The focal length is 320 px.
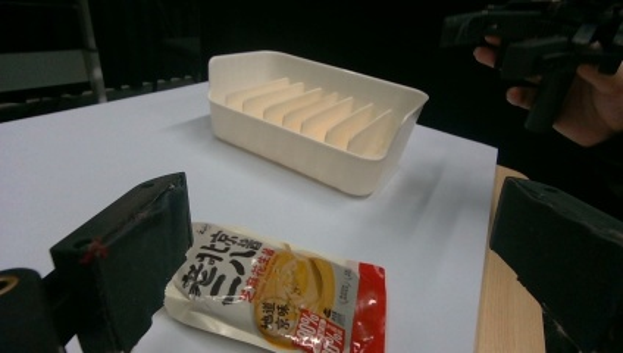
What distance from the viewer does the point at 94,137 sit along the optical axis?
1.177 ft

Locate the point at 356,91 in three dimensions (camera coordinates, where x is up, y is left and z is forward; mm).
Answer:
(110, -58, 413)

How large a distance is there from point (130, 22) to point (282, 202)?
2353 mm

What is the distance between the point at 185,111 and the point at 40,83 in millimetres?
1551

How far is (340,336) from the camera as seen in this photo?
185 millimetres

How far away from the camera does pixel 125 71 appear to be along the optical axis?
2.185 metres

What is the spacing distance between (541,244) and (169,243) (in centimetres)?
8.8

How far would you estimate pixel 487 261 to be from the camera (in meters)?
0.279

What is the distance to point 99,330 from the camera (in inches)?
2.31

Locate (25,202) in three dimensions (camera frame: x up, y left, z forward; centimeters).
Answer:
(-2.0, 23.0, 25.4)

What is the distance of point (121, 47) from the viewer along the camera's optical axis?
2099 millimetres

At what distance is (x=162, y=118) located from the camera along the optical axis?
16.91 inches

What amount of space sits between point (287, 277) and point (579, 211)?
166 millimetres

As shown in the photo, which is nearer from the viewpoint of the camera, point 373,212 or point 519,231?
point 519,231

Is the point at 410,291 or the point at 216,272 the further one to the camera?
the point at 410,291

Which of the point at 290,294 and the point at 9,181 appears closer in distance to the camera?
the point at 290,294

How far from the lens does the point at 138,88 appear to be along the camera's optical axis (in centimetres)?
229.2

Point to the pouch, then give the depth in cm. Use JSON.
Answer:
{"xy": [279, 290], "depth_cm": 19.7}
